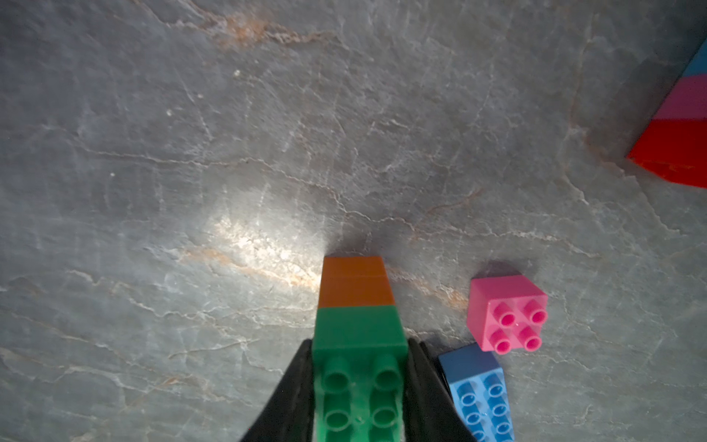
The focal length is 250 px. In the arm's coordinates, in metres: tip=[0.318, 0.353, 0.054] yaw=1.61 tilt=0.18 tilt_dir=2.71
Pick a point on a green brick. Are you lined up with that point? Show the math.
Green brick: pixel (359, 328)
Where the gripper would land: (357, 356)
Error right in the image ~ 0.001 m
Error up in the image ~ 0.015 m
Image right, in the arm's axes = (cos(yaw), sin(yaw)) = (cos(1.61), sin(1.61)) = (-0.039, 0.999)
Image up, in the arm's axes = (-sin(yaw), cos(yaw)) = (-0.999, -0.039)
Move = error right * image right + error up * image up = 0.001 * (-0.039, 0.999) + 0.015 * (-0.999, -0.039) = (-0.015, 0.000) m
New position = tip + move = (0.318, 0.353) + (-0.015, 0.000) = (0.303, 0.353) m
Length of the move = sqrt((-0.015)**2 + 0.000**2) = 0.015 m
Lined up (within 0.02 m)? 0.015 < 0.02, so yes
